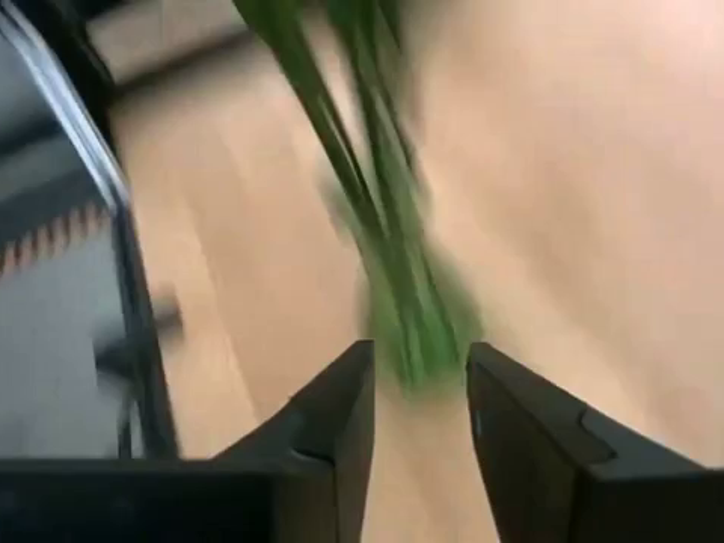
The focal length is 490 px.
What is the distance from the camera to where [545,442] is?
0.065m

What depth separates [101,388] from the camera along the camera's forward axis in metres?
0.299

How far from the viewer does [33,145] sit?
0.453 meters

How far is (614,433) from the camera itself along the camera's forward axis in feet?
0.210

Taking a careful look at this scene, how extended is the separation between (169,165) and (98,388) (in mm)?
201

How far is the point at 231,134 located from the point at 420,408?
0.963ft

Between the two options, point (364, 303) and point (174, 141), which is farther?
point (174, 141)

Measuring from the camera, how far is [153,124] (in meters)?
0.462

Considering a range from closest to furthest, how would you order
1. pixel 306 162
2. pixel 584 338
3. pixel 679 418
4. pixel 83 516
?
pixel 83 516 → pixel 679 418 → pixel 584 338 → pixel 306 162

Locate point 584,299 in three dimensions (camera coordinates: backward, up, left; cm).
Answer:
(-25.8, -1.5, -12.1)

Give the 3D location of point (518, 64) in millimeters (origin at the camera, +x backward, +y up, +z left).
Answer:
(-387, 167, -127)

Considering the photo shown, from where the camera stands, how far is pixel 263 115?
1.408 feet

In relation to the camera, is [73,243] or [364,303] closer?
[364,303]

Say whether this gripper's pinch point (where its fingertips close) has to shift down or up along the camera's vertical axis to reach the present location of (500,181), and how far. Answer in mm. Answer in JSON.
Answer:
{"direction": "up", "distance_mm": 79}

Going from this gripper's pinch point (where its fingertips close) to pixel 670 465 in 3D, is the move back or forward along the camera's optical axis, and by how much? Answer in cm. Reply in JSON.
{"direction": "back", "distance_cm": 5.3}

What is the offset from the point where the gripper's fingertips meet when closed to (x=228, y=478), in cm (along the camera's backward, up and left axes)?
(7.5, 0.5, 2.4)

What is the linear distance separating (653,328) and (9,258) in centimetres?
45.6

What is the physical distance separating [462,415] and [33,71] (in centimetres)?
41.3

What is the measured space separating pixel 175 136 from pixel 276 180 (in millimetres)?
133

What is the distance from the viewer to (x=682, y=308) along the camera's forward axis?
0.794 ft

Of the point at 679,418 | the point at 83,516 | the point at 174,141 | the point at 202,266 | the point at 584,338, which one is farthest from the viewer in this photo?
the point at 174,141

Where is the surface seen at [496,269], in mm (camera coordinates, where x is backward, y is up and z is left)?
(-282, 1, -79)

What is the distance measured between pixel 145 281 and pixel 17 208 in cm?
18.0

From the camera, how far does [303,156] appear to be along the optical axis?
1.257 feet

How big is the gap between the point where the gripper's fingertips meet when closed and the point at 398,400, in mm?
151

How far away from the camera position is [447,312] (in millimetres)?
272

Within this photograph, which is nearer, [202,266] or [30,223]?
[202,266]
